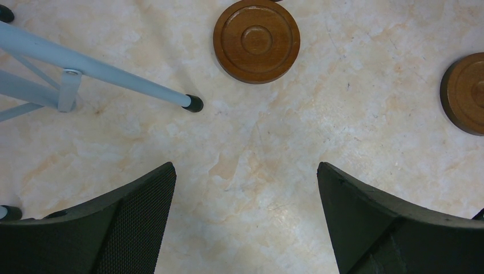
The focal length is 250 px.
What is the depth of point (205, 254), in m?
0.294
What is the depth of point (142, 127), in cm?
30.3
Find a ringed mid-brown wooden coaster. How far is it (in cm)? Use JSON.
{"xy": [256, 32], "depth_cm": 31.3}
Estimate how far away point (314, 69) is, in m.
0.319
